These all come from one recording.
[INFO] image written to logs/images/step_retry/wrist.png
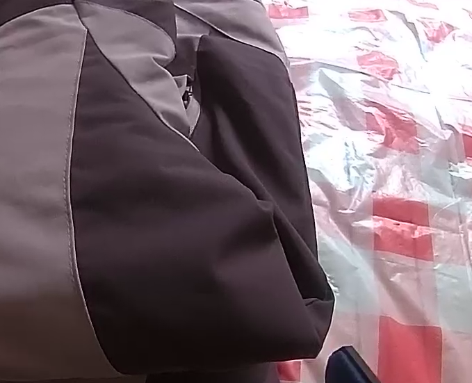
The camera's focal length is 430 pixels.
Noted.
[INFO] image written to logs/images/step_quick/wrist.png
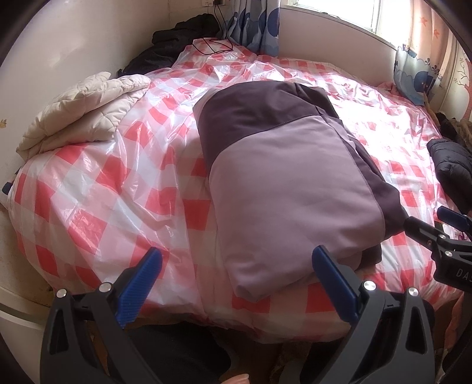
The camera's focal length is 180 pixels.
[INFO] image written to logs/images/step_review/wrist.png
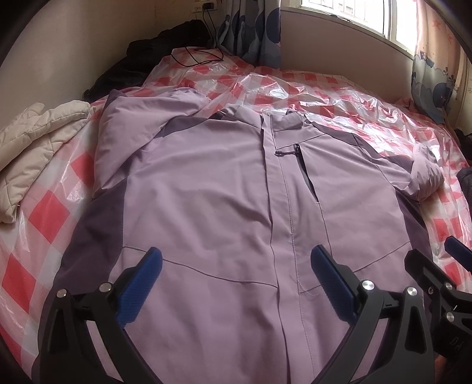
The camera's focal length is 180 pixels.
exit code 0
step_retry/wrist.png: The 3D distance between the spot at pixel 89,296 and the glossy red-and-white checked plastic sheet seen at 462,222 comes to thirty-one centimetres.
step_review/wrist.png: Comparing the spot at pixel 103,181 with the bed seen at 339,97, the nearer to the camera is the spot at pixel 103,181.
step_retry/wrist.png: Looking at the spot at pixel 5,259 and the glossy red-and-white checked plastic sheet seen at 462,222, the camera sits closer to the spot at pixel 5,259.
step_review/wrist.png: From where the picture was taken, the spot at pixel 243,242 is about twenty centimetres away.
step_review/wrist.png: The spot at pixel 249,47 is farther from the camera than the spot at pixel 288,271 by forty-four centimetres.
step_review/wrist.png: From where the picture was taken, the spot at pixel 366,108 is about fifty-four centimetres away.
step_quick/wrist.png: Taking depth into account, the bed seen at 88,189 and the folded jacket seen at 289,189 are thirty-seven centimetres apart.
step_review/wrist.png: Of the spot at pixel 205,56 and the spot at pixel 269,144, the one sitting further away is the spot at pixel 205,56.
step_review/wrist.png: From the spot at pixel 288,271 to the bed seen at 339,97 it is sixty-nine centimetres.
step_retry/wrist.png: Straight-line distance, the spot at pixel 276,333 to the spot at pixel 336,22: forty-nine centimetres.
